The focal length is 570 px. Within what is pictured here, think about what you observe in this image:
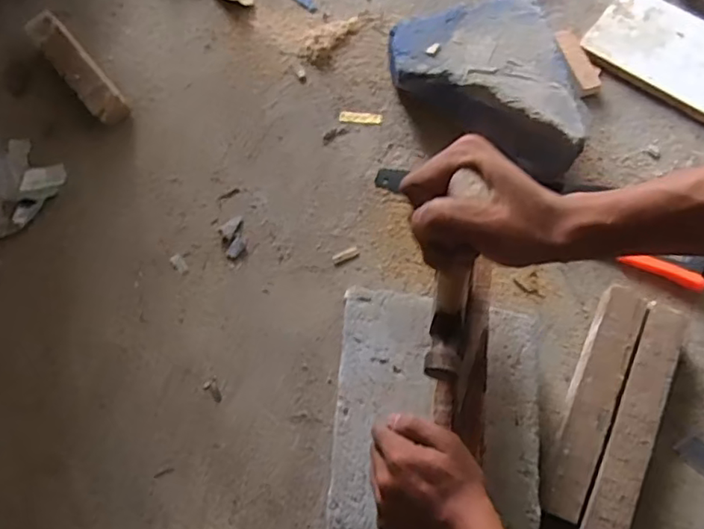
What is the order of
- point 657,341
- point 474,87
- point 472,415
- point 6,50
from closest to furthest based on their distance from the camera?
point 472,415
point 657,341
point 474,87
point 6,50

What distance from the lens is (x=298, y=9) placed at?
2.733 feet

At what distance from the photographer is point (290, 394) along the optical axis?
2.115 feet

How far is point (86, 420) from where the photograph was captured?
0.649 m

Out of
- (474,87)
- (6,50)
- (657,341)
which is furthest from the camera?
(6,50)

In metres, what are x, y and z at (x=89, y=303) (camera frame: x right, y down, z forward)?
(-0.316, 0.047, 0.692)

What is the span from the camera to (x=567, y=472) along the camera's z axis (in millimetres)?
563

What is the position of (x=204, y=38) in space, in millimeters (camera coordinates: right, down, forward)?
(-212, -326, 820)

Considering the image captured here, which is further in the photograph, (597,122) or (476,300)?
(597,122)

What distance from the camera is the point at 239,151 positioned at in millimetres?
761

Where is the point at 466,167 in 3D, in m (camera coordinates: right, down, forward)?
(0.067, -0.056, 0.330)

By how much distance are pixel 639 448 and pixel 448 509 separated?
241mm

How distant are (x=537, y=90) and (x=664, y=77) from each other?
20.3 cm

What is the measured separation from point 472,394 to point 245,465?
270 millimetres

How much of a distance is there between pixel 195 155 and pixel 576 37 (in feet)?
1.818

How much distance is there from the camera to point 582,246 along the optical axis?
33.6 centimetres

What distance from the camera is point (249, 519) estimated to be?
59.8cm

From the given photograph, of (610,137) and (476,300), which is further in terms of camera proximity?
(610,137)

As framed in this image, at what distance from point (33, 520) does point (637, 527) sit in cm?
63.5

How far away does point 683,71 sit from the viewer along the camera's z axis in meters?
0.742

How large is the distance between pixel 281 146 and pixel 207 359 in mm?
294

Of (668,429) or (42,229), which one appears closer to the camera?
(668,429)

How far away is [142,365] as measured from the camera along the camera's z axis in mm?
662
